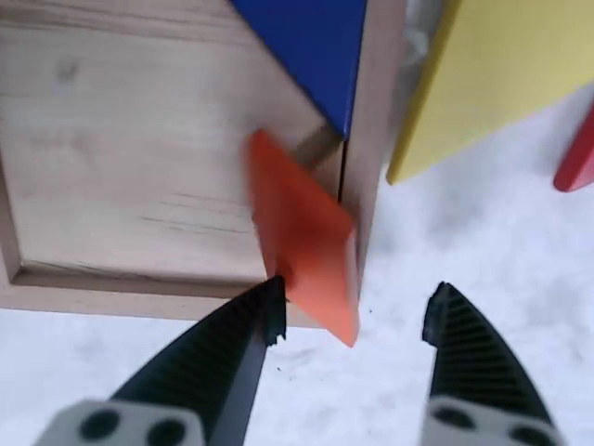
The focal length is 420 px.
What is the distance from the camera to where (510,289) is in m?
0.151

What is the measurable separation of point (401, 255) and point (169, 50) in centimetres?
9.5

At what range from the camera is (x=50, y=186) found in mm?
126

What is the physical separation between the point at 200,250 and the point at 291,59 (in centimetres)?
6.5

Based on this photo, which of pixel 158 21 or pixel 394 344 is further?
pixel 394 344

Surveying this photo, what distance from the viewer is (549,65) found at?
0.114m

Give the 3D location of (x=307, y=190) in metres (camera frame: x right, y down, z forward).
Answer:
(0.005, -0.007, 0.119)

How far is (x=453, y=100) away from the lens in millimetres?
116

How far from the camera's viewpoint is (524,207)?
13.7cm

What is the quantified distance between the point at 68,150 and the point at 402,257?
10.9cm

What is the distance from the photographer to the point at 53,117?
117 millimetres

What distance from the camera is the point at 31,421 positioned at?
0.549ft

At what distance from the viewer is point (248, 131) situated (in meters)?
0.120

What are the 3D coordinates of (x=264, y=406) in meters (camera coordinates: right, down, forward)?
(-0.011, 0.076, 0.170)

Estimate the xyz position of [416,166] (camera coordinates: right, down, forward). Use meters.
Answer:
(0.037, -0.015, 0.125)

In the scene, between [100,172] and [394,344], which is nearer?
[100,172]

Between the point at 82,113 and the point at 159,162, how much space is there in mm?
24

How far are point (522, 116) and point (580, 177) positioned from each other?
2.9cm

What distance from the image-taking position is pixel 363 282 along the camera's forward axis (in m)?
0.147

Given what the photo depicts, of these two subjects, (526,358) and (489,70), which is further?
(526,358)
